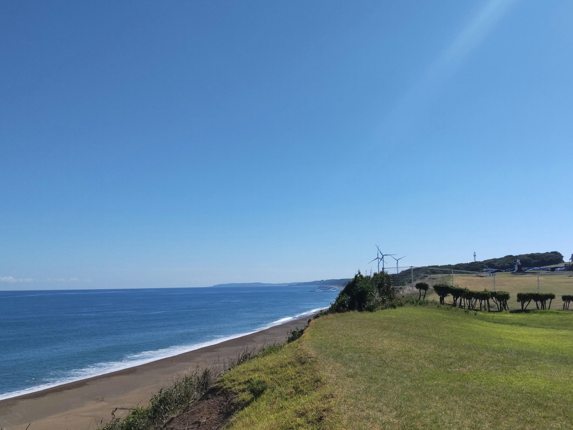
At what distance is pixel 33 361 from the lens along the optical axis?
29456 millimetres

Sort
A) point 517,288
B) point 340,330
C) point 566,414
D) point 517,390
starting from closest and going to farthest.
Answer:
1. point 566,414
2. point 517,390
3. point 340,330
4. point 517,288

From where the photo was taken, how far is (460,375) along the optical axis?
9231 millimetres

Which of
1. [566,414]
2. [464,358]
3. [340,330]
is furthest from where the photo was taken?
[340,330]

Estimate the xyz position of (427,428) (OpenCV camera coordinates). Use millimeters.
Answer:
(2199, 3346, 6040)

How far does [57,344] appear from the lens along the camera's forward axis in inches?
1473

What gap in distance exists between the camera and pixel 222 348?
104ft

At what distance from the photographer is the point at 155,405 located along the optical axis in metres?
11.3

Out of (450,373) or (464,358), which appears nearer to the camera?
(450,373)

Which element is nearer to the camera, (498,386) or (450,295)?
(498,386)

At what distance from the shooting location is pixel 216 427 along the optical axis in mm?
8494

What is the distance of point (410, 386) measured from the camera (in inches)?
323

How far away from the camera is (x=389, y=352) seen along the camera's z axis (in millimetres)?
11672

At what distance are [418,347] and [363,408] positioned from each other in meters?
6.44

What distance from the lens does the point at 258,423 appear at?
24.2 feet

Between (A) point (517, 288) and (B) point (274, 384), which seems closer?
(B) point (274, 384)

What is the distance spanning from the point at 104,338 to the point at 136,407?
32.4m

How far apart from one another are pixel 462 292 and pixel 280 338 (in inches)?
630

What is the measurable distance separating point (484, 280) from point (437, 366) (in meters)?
30.3

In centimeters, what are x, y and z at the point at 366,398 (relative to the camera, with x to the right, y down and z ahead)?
(154, 352, 741)

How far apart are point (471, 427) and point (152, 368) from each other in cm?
2384

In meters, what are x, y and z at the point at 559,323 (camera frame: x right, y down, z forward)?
(14.46, 5.78, 20.47)

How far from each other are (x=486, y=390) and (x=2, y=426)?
17844mm
